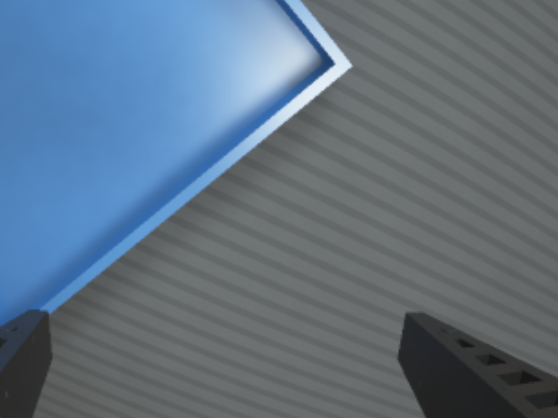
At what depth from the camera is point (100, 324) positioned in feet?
1.086

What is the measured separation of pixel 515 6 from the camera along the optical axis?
0.305 metres

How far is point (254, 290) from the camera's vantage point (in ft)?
1.105

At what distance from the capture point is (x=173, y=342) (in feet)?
1.119

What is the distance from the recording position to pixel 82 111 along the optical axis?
0.287m

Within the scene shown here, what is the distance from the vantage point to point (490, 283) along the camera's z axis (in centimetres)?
36.0

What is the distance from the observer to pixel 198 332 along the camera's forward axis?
341 millimetres

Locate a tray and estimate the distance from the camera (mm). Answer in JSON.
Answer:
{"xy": [26, 37], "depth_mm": 270}

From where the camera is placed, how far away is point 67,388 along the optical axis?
343 mm
